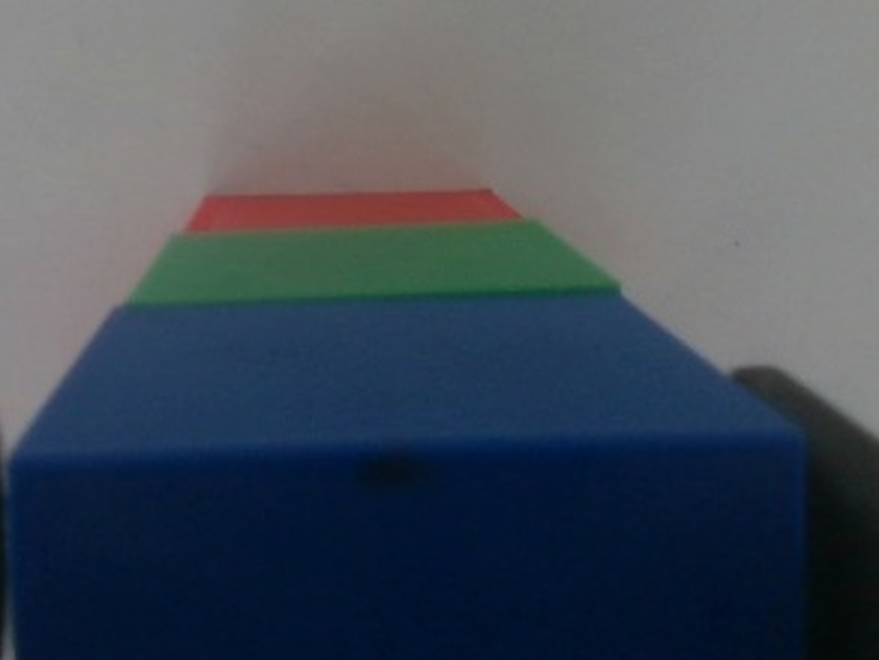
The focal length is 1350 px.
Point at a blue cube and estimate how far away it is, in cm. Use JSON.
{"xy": [415, 487], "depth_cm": 9.0}
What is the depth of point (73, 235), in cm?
23.0
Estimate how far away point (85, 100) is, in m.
0.23
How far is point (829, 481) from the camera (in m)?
0.10
